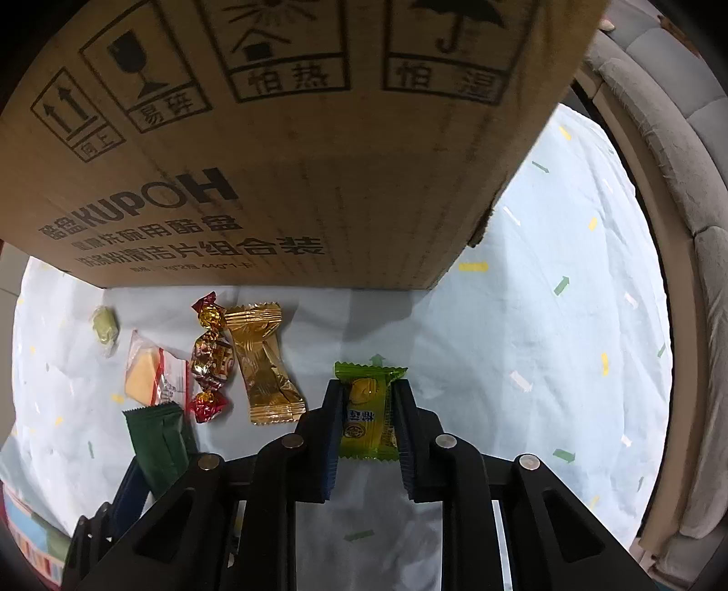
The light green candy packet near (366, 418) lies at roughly 11.1 cm from the camera.
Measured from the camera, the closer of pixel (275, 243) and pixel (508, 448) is pixel (275, 243).
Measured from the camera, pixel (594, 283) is 13.4 cm away.
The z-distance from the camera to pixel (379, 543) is 10.6 cm.
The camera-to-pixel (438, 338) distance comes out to 12.9 cm.
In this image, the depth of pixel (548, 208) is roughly 14.5 cm.
